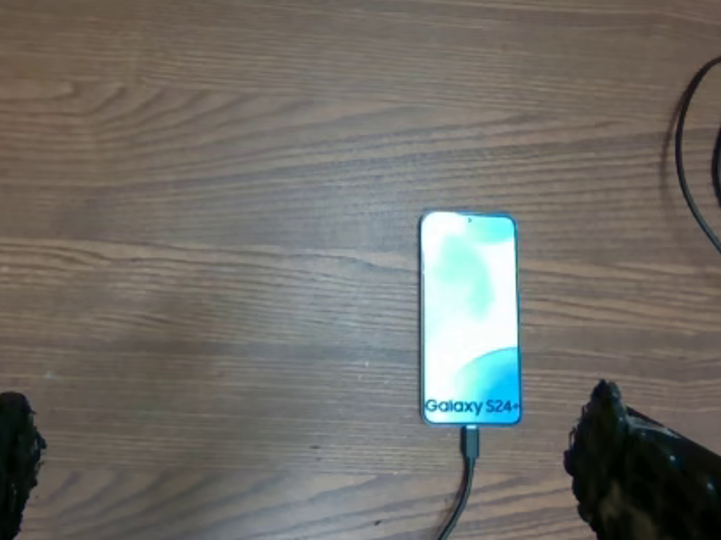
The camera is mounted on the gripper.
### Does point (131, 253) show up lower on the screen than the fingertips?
No.

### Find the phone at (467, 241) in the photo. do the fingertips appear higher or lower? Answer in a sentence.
The fingertips are lower in the photo.

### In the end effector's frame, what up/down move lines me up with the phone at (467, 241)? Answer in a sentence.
It's 13.3 cm down.

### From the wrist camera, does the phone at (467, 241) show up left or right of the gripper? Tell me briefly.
Right, I think.

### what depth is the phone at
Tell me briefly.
About 44.1 cm.

